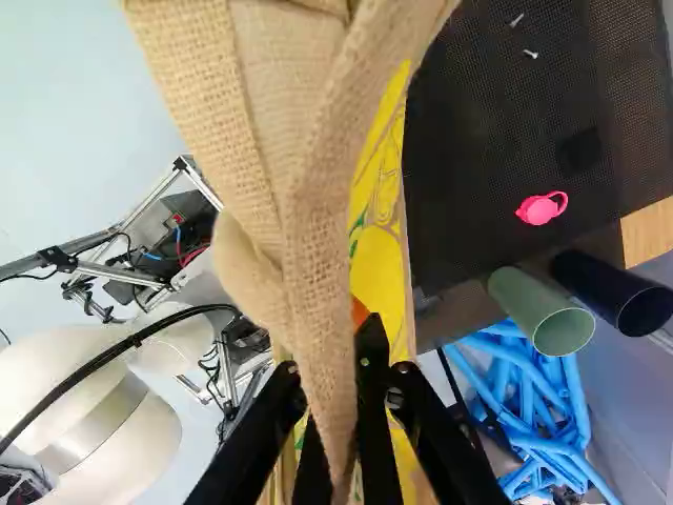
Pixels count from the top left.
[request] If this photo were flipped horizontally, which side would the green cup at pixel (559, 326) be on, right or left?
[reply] Left.
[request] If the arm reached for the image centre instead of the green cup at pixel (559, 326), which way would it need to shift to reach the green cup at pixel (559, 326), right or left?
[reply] Right.
